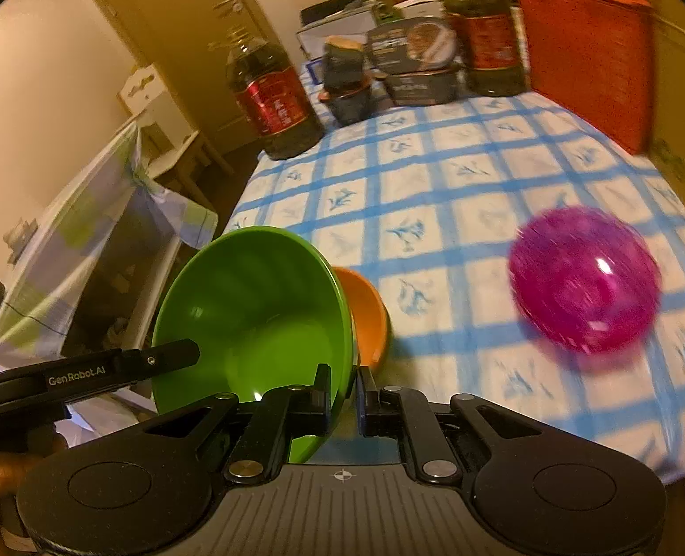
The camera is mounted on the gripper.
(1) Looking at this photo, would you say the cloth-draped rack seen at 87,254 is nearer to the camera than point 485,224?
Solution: Nope
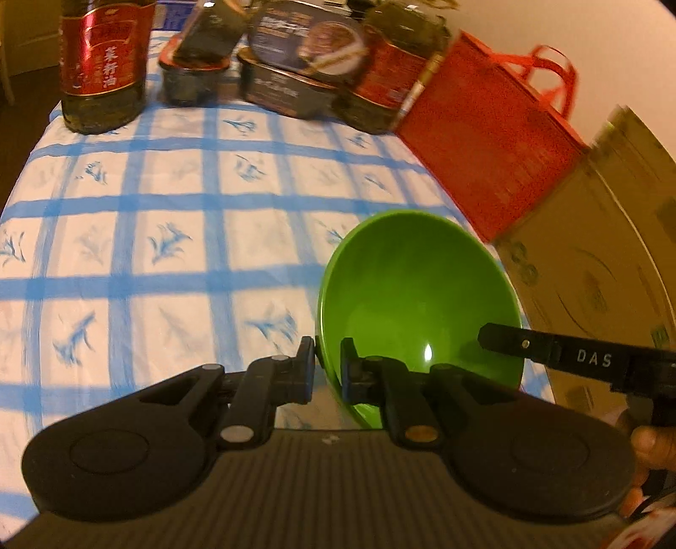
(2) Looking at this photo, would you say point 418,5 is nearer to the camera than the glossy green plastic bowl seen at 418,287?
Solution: Nope
